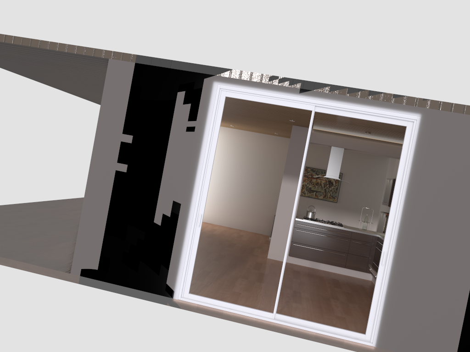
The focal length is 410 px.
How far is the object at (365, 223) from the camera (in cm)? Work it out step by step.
Opposite edges: (367, 214), (364, 230)
Physical span ≈ 31.4 cm
Apparent span = sqrt((367 - 364)^2 + (230 - 214)^2) = 16 px
Depth = focal length * physical span / apparent span = 410 * 31.4 / 16 = 804.6 cm
